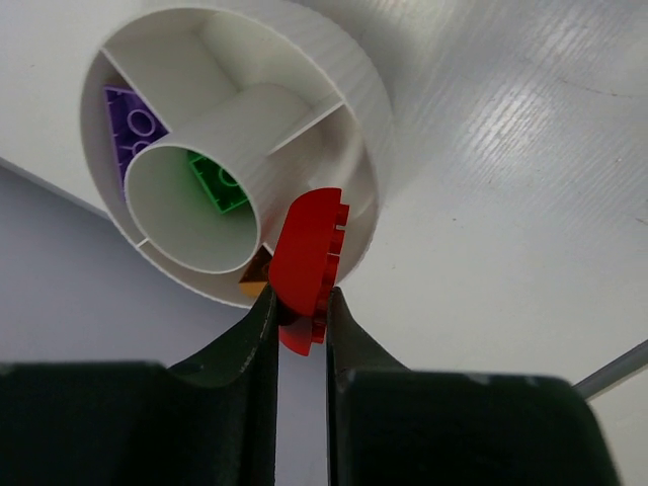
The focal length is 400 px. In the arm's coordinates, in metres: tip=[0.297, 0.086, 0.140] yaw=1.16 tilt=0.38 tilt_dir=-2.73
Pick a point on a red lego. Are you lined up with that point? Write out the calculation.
Red lego: at (309, 263)
Spot straight below the gripper: (306, 292)
Error right in the image ≈ 0.000 m
Error up in the image ≈ 0.011 m
Image right, in the arm's axes = (cos(yaw), sin(yaw)) = (cos(1.16), sin(1.16)) = (0.399, 0.917)
Image up, in the arm's axes = (-sin(yaw), cos(yaw)) = (-0.917, 0.399)
Move = error right * image right + error up * image up = 0.000 * (0.399, 0.917) + 0.011 * (-0.917, 0.399) = (-0.010, 0.004) m
New position = tip + move = (0.297, 0.086) + (-0.010, 0.004) = (0.287, 0.090) m
Length of the move = sqrt((-0.010)^2 + 0.004^2) = 0.011 m
Lined up (within 0.02 m)? 0.011 < 0.02, so yes
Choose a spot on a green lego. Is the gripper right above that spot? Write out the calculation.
Green lego: at (218, 182)
Spot straight below the gripper: (306, 292)
Error right in the image ≈ -0.069 m
Error up in the image ≈ 0.007 m
Image right, in the arm's axes = (cos(yaw), sin(yaw)) = (cos(1.16), sin(1.16)) = (0.399, 0.917)
Image up, in the arm's axes = (-sin(yaw), cos(yaw)) = (-0.917, 0.399)
Move = error right * image right + error up * image up = -0.069 * (0.399, 0.917) + 0.007 * (-0.917, 0.399) = (-0.034, -0.060) m
New position = tip + move = (0.297, 0.086) + (-0.034, -0.060) = (0.263, 0.026) m
Length of the move = sqrt((-0.034)^2 + (-0.060)^2) = 0.069 m
Lined up (within 0.02 m)? 0.069 >= 0.02, so no
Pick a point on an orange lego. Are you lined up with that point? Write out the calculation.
Orange lego: at (254, 271)
Spot straight below the gripper: (306, 292)
Error right in the image ≈ -0.050 m
Error up in the image ≈ -0.043 m, ignoring height (the point only appears above the landing spot because of the viewpoint)
Image right, in the arm's axes = (cos(yaw), sin(yaw)) = (cos(1.16), sin(1.16)) = (0.399, 0.917)
Image up, in the arm's axes = (-sin(yaw), cos(yaw)) = (-0.917, 0.399)
Move = error right * image right + error up * image up = -0.050 * (0.399, 0.917) + (-0.043) * (-0.917, 0.399) = (0.019, -0.063) m
New position = tip + move = (0.297, 0.086) + (0.019, -0.063) = (0.316, 0.023) m
Length of the move = sqrt(0.019^2 + (-0.063)^2) = 0.066 m
Lined up (within 0.02 m)? 0.066 >= 0.02, so no
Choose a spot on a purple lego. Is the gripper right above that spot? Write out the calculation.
Purple lego: at (130, 126)
Spot straight below the gripper: (306, 292)
Error right in the image ≈ -0.115 m
Error up in the image ≈ 0.033 m
Image right, in the arm's axes = (cos(yaw), sin(yaw)) = (cos(1.16), sin(1.16)) = (0.399, 0.917)
Image up, in the arm's axes = (-sin(yaw), cos(yaw)) = (-0.917, 0.399)
Move = error right * image right + error up * image up = -0.115 * (0.399, 0.917) + 0.033 * (-0.917, 0.399) = (-0.076, -0.092) m
New position = tip + move = (0.297, 0.086) + (-0.076, -0.092) = (0.221, -0.006) m
Length of the move = sqrt((-0.076)^2 + (-0.092)^2) = 0.119 m
Lined up (within 0.02 m)? 0.119 >= 0.02, so no
